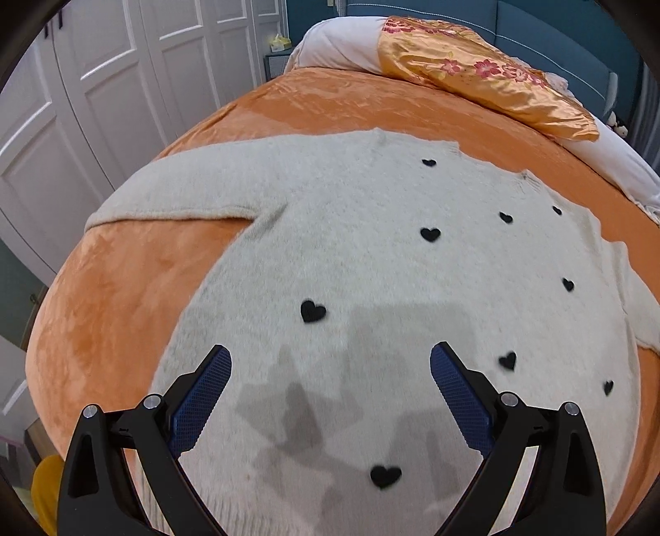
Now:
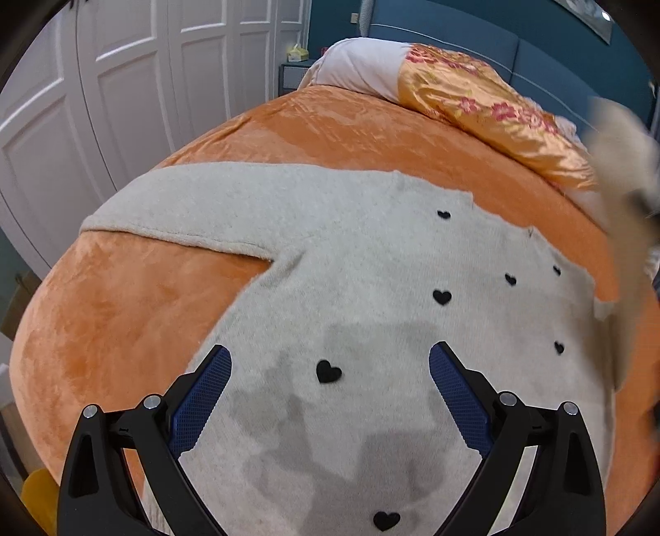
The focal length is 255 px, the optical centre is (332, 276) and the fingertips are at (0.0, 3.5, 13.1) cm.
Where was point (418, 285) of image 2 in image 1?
[404, 225]
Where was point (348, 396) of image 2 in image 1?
[335, 333]
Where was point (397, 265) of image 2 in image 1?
[381, 209]
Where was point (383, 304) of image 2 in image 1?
[368, 244]
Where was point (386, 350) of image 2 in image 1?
[373, 287]
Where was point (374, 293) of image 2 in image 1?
[358, 235]
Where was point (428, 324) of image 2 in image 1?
[417, 260]
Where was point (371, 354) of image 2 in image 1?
[357, 291]
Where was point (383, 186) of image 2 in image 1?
[365, 142]
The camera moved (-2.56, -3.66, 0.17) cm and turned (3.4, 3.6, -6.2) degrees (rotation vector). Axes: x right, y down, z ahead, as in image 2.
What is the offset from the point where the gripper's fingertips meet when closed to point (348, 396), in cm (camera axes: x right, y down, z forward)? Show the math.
Same point in image 1: (335, 333)
Lens distortion: too large to triangulate
Depth by eye ~ 17.0 cm
Right of the camera ~ 1.2 cm
Down from the camera ~ 8.7 cm
Offset = (right, down, depth) - fingertips = (1.2, 8.7, 17.0) - (0.0, 3.5, 13.1) = (1.2, 5.2, 3.9) cm
If I closed now, would that point be between the fingertips? no
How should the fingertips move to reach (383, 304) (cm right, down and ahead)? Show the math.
Same point in image 1: (368, 244)
Lens distortion: small
Corrected for the turn = (368, 244) rotated by (-3.4, -3.6, 6.2) degrees = (354, 263)
Shift in y = 263 - 304 = -41 px
Pixels from centre = 263 - 276 = -13 px
Depth = (focal length * move down - pixels from centre * move ahead) / shift = (255 * (-3.66) - (-13) * 0.17) / (-41) = (-933.3 - (-2.21)) / (-41) = -931.09 / (-41) = 22.7 cm
Right of the camera ~ 4.7 cm
Down from the camera ~ 2.6 cm
Offset = (right, down, depth) - fingertips = (4.7, 2.6, 22.7) - (0.0, 3.5, 13.1) = (4.7, -0.9, 9.6) cm
If I closed now, would that point be between the fingertips? no
